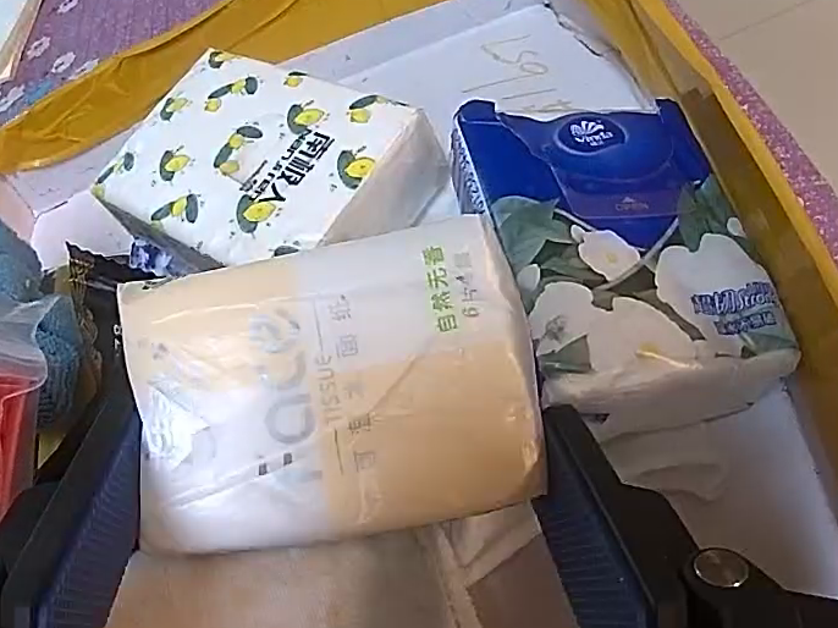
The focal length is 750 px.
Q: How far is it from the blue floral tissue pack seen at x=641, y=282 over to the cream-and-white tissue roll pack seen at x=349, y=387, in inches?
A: 2.2
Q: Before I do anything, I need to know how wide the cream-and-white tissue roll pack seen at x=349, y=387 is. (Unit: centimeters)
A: 6.2
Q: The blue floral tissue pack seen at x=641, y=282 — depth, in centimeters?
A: 12.5
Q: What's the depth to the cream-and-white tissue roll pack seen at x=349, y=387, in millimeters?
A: 114
